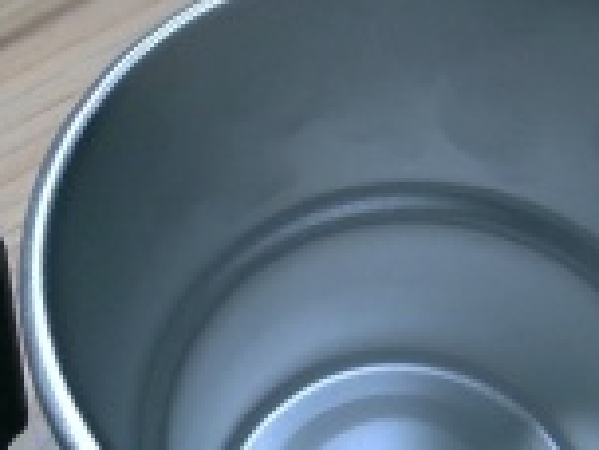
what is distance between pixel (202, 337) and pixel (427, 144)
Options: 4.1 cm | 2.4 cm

4.1 cm

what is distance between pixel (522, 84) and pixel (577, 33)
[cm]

1.0 cm

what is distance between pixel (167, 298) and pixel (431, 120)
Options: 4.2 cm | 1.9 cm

4.2 cm

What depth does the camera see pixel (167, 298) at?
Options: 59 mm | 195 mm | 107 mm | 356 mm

107 mm

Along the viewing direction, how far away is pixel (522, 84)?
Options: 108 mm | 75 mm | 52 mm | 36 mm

108 mm

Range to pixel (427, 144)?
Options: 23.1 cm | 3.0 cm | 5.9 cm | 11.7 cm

11.7 cm

